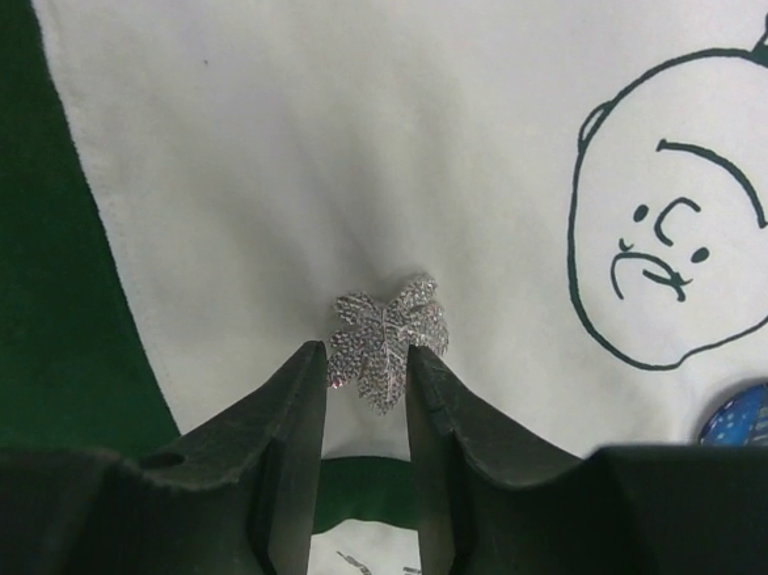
### Does the round blue badge lie to the left of the gripper? (Y/N)
N

### The round blue badge is the destination. Which way should the sparkly silver leaf-shaped brooch be pushed: left or right?
right

### relative to the round blue badge, is the sparkly silver leaf-shaped brooch down or up in the photo
up

